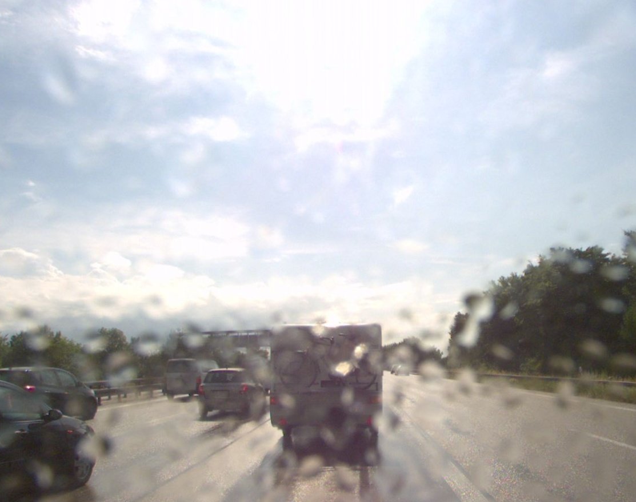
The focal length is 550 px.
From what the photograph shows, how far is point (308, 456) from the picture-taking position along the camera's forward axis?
918cm

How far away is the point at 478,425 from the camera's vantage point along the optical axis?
41.9ft

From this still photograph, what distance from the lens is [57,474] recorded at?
6557mm

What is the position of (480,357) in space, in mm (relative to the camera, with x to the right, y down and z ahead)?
(19874, 12609, 64821)

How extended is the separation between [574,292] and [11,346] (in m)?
58.8

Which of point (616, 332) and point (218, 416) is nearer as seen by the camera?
point (218, 416)

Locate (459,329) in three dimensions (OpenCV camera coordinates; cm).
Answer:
(1997, 1076, 7541)

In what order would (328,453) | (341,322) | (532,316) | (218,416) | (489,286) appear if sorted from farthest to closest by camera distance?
(489,286) → (532,316) → (218,416) → (341,322) → (328,453)

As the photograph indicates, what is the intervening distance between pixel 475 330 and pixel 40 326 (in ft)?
173

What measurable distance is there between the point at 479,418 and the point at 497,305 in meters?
39.0

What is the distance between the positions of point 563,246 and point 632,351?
35.9 ft

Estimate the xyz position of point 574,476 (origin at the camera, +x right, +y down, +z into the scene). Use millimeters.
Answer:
(3388, 2873, 6653)

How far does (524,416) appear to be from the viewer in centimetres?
1467

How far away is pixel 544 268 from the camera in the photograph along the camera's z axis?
4175 cm

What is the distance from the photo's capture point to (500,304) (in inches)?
2051

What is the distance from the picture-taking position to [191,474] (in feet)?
24.6

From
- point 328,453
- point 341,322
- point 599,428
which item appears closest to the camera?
point 328,453

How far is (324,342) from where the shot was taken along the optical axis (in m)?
10.1

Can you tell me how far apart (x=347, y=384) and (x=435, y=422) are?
16.7 feet

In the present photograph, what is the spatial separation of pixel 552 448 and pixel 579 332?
27705 millimetres

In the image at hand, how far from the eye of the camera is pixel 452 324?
78195 mm

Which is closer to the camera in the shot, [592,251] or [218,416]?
[218,416]

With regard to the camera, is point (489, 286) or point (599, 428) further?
point (489, 286)
